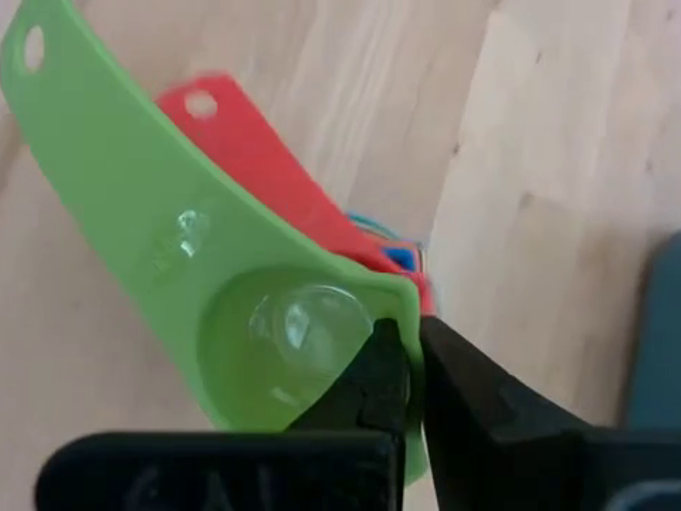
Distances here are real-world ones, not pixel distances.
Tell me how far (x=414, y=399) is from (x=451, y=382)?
20mm

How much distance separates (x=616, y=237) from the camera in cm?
27.0

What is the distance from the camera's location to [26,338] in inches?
7.40

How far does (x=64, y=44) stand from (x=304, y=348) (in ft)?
0.269

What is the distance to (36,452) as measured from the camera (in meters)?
0.185

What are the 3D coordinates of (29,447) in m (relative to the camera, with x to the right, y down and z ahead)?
(-0.123, 0.076, 0.184)

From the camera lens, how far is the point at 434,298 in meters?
0.235

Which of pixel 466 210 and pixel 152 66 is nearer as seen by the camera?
pixel 152 66

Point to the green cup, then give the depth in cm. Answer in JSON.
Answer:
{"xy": [209, 284], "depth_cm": 9.8}

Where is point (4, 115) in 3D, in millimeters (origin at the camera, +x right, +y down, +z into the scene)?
(-138, -58, 193)

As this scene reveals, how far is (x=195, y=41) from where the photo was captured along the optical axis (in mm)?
216

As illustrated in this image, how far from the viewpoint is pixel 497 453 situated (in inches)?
2.07

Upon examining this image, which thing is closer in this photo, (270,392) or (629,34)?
(270,392)

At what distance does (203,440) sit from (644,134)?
0.334 m

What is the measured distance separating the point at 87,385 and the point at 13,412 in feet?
0.089

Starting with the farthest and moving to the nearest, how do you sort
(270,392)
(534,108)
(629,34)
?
1. (629,34)
2. (534,108)
3. (270,392)

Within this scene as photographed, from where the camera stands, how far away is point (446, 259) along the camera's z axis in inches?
9.42

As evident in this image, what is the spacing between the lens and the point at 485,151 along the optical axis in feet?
0.825
